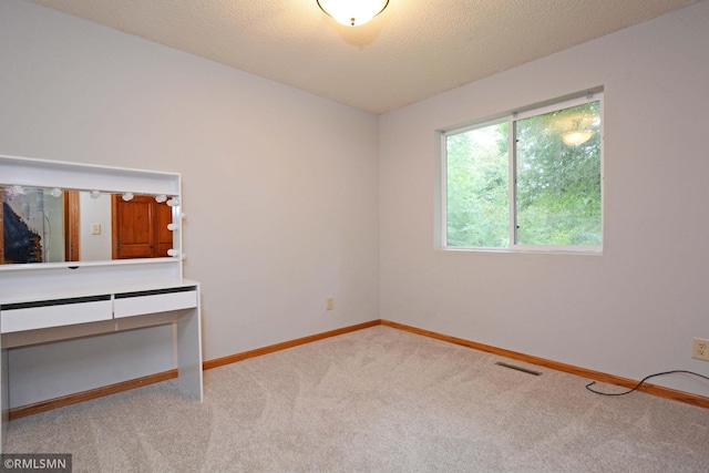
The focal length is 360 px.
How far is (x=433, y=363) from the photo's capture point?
2793 mm

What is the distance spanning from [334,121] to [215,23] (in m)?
1.50

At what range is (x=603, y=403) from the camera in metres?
2.13

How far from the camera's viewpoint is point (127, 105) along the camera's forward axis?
2.39 metres

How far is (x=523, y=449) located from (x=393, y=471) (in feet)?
2.13

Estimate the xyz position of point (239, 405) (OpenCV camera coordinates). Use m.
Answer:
(-0.68, 1.01, 2.12)

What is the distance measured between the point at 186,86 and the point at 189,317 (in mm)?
1674

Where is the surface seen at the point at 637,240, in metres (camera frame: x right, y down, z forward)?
(1.84, 0.03, 2.31)

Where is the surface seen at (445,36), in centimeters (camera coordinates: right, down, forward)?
(62, -135, 240)

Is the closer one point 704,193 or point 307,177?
point 704,193

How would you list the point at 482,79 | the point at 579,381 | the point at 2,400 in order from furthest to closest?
the point at 482,79 → the point at 579,381 → the point at 2,400

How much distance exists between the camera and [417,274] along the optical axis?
144 inches

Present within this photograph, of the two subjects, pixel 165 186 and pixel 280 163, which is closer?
pixel 165 186

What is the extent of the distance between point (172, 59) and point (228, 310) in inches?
75.6

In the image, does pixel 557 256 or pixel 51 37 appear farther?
pixel 557 256

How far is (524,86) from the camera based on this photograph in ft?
9.29

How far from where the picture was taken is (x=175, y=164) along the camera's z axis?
8.45 feet

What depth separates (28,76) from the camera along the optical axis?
2.07m

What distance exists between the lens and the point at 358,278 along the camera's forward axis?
3826mm

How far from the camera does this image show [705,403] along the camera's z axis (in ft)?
6.77

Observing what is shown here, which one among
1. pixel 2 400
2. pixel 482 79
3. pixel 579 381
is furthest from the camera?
pixel 482 79

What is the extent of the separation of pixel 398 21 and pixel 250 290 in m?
2.27

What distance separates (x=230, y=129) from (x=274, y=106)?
477 mm
